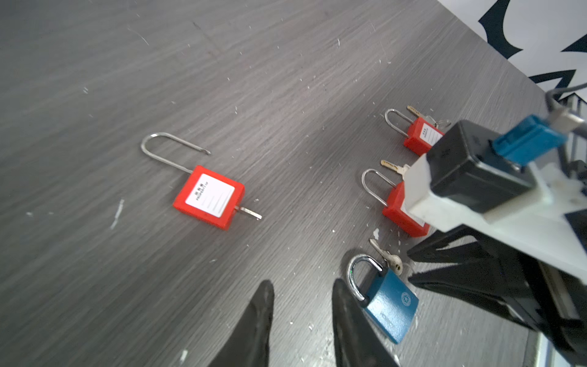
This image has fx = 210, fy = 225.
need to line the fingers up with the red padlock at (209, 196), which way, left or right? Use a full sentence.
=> Measured against the claw, the red padlock at (209, 196) lies left.
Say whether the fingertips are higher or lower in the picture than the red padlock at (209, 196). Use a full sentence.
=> The fingertips are lower in the picture.
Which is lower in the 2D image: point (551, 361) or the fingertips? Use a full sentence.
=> In the 2D image, point (551, 361) appears lower than the fingertips.
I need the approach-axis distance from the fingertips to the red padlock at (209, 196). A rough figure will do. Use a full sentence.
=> Ignoring sideways offset, the red padlock at (209, 196) is ahead of the fingertips along the gripper's axis by 9 cm.
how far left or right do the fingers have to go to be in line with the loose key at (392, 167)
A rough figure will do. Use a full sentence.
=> The horizontal offset in the image from the tool tip to the loose key at (392, 167) is 12 cm right.
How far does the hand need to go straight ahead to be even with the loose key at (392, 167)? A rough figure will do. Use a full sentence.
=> The approach depth from the fingertips to the loose key at (392, 167) is about 17 cm.
